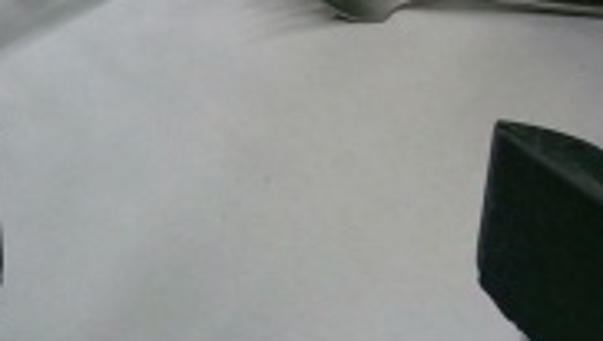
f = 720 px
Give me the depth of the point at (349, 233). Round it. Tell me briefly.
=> Maybe 21 cm.
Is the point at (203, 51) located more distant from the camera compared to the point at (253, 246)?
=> Yes.
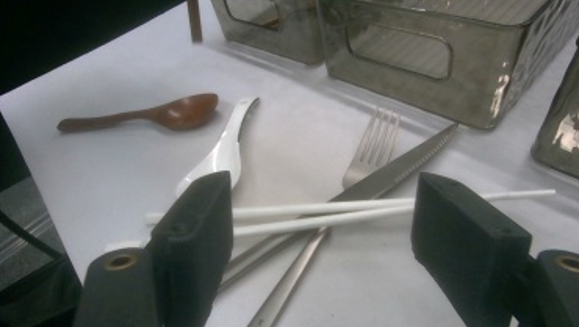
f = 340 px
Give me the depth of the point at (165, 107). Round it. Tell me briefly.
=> Maybe 31 cm.
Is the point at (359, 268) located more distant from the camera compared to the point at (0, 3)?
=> No.
